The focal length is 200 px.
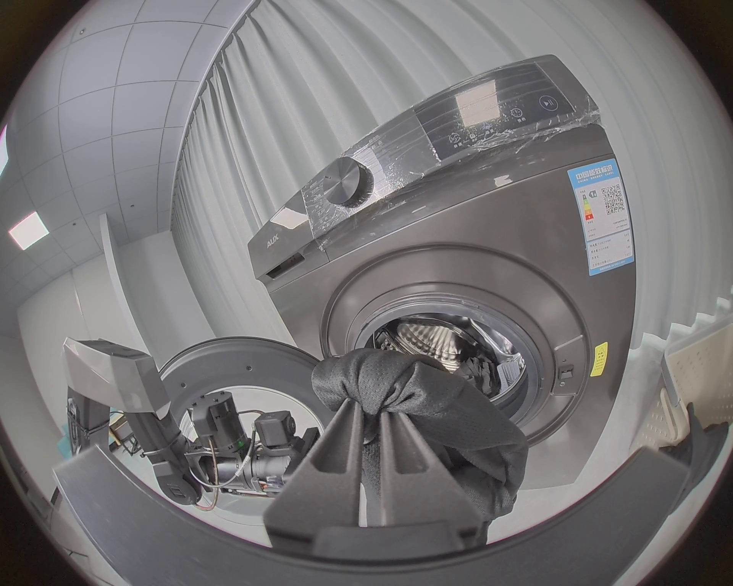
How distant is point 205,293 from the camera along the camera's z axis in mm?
2564

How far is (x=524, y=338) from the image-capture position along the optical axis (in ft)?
0.673

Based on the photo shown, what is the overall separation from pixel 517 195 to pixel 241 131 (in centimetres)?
160.7

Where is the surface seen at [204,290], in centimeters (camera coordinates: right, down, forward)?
(-250.9, -1.9, 253.5)

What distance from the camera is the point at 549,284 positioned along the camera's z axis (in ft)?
0.560

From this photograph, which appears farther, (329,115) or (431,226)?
(329,115)

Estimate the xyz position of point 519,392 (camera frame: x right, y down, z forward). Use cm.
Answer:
(27.3, 18.1, 27.9)

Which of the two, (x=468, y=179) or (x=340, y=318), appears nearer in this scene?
(x=468, y=179)

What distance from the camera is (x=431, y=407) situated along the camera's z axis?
0.074 m

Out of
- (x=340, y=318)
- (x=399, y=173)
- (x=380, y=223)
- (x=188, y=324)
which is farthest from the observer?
(x=188, y=324)

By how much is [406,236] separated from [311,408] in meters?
0.352

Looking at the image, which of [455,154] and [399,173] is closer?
[455,154]

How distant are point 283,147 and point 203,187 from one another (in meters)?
1.429

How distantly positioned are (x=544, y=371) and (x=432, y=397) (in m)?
0.259

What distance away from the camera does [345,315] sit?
339 millimetres

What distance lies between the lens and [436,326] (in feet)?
1.923

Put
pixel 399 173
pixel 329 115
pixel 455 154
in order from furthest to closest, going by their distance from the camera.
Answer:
1. pixel 329 115
2. pixel 399 173
3. pixel 455 154

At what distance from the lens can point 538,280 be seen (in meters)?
0.176

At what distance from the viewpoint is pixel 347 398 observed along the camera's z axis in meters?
0.086

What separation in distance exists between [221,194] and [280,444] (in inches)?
72.94

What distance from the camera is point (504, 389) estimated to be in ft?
1.361

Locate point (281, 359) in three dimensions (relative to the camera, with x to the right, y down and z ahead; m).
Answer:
(-0.154, 0.121, 0.331)

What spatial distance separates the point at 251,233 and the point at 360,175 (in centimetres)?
133.9
